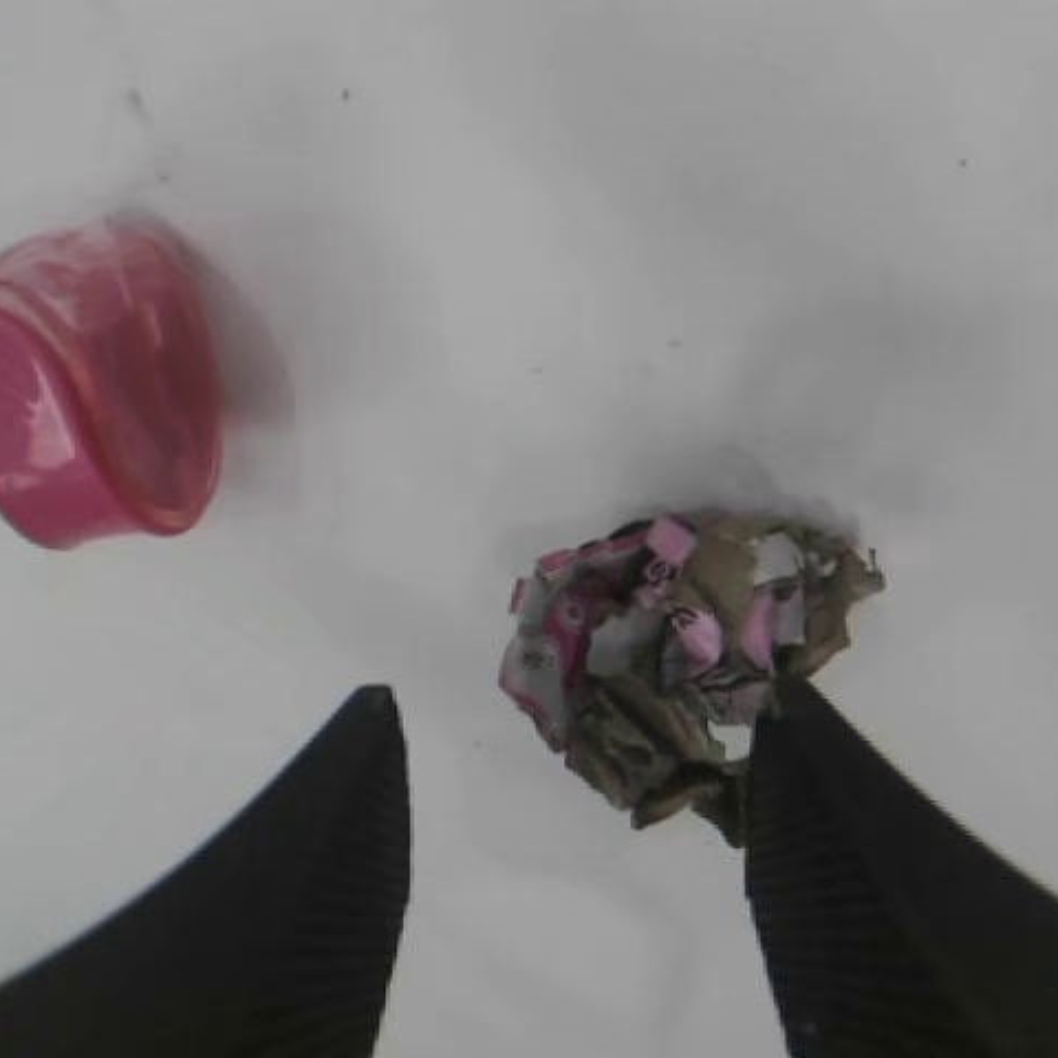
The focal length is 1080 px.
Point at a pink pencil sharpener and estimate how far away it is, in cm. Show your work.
Position in the image: (78, 406)
Endpoints: (58, 231), (96, 537)
Apparent size = √((96 - 58)² + (537 - 231)²) = 308 px
Real size ≈ 3.8 cm
Depth = focal length · real size / apparent size = 1080 · 3.8 / 308 = 13.3 cm
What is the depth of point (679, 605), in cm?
14.7
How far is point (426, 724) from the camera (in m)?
0.177
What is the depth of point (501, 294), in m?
0.152
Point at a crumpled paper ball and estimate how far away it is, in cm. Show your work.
Position in the image: (677, 640)
Endpoints: (590, 785), (740, 512)
Apparent size = √((740 - 590)² + (785 - 512)²) = 311 px
Real size ≈ 4.3 cm
Depth = focal length · real size / apparent size = 1080 · 4.3 / 311 = 14.9 cm
